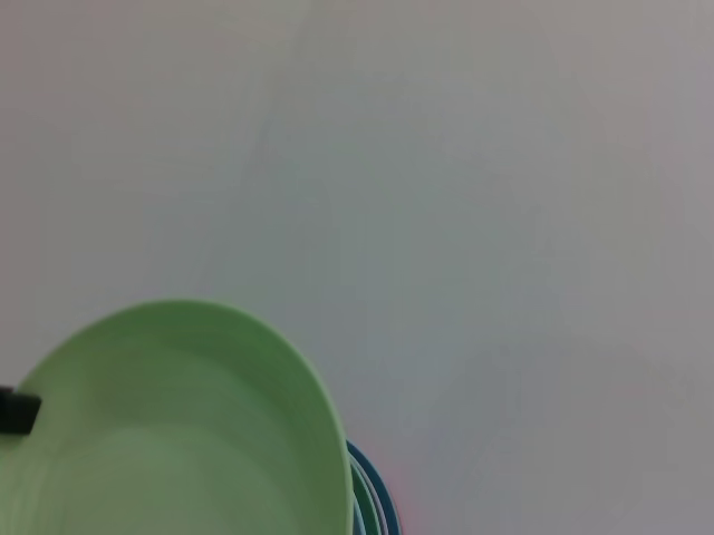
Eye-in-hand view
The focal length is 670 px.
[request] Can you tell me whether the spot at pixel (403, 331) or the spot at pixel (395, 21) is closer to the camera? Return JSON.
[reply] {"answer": "spot at pixel (403, 331)"}
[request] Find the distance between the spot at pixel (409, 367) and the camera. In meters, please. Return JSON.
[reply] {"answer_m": 0.552}
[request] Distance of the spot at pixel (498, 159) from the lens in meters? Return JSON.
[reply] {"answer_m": 0.589}
